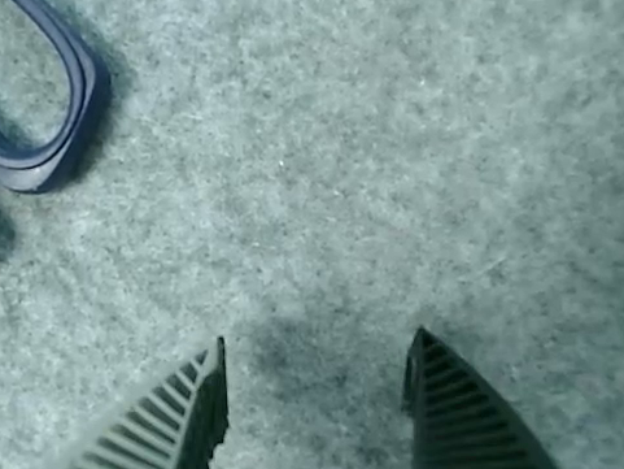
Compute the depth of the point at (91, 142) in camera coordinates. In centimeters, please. Somewhere near 12.4 cm.
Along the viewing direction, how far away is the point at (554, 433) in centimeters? Close to 12.1 cm.
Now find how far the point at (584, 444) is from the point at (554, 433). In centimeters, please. It's about 0.6 cm.
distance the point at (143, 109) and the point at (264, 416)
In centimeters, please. Approximately 7.0 cm.
